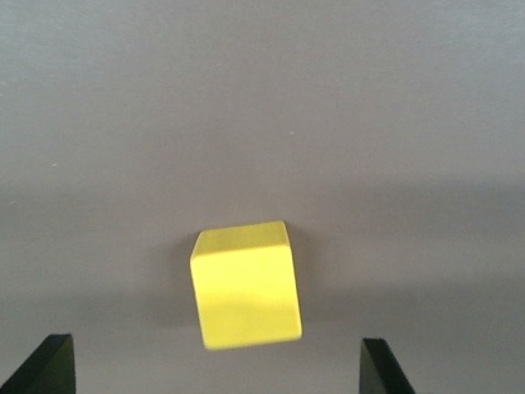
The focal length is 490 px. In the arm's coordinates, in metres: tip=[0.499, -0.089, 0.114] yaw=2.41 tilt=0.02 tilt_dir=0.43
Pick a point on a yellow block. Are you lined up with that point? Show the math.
Yellow block: pixel (244, 285)
Where the gripper would land: (231, 273)
Gap right in the picture ≈ 0.007 m
Gap up in the picture ≈ -0.006 m
Picture right, in the arm's axes = (cos(yaw), sin(yaw)) = (cos(2.41), sin(2.41)) = (-0.744, 0.668)
Picture up, in the arm's axes = (-sin(yaw), cos(yaw)) = (-0.668, -0.744)
Move = gap right * picture right + gap up * picture up = 0.007 * (-0.744, 0.668) + (-0.006) * (-0.668, -0.744) = (-0.001, 0.009) m
New position = tip + move = (0.499, -0.089) + (-0.001, 0.009) = (0.498, -0.080) m
Length of the move = sqrt((-0.001)^2 + 0.009^2) = 0.009 m
Lined up (within 0.02 m)? 0.009 < 0.02, so yes
